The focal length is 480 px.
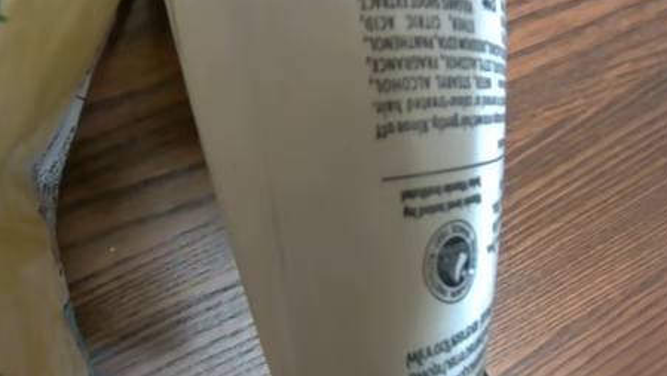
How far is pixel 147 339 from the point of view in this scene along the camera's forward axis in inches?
5.81

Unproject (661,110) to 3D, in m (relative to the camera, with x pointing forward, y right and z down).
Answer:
(0.164, 0.119, -0.028)

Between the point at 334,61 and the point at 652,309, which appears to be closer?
the point at 334,61

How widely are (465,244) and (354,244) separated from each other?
1.7cm

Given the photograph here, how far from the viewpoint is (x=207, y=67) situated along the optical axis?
0.069 m

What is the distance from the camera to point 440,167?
0.065 m

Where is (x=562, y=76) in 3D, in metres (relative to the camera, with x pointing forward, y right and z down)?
(0.150, 0.074, -0.036)

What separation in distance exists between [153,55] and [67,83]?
2.0 centimetres

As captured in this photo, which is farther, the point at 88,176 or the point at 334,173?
the point at 88,176

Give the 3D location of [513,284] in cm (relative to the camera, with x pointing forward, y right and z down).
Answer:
(17.6, 6.8, 3.7)

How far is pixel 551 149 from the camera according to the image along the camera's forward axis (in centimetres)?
15.9

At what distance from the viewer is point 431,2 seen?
63 millimetres

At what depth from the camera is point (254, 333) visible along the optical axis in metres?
0.156

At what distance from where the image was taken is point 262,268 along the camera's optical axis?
7.0cm

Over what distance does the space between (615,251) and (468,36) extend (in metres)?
0.159

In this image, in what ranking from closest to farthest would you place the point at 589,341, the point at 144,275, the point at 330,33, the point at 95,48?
1. the point at 330,33
2. the point at 95,48
3. the point at 144,275
4. the point at 589,341

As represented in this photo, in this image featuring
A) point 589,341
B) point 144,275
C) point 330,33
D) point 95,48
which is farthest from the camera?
point 589,341

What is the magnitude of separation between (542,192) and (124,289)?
0.137m

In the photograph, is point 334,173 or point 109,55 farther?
point 109,55

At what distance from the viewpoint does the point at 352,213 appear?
0.064 m

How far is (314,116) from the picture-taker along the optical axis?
63 millimetres

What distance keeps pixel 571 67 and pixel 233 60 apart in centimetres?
12.4

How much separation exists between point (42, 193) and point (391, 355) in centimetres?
9.9
